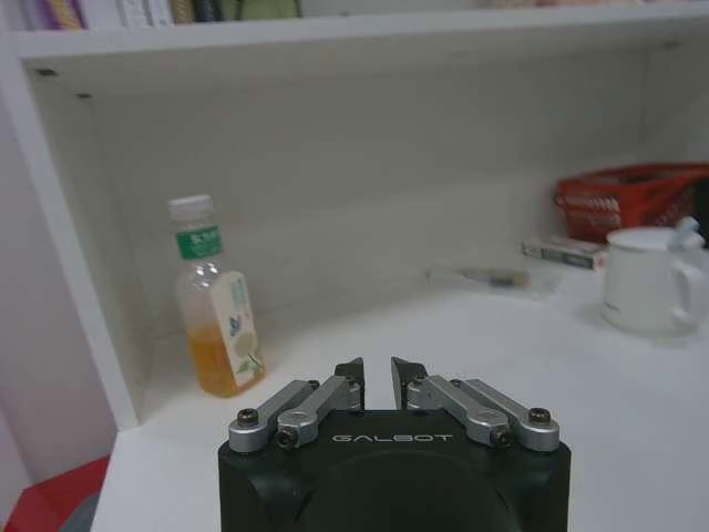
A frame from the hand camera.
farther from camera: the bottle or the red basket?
the red basket

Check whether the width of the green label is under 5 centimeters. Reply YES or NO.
YES

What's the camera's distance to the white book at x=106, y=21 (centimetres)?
around 38 centimeters

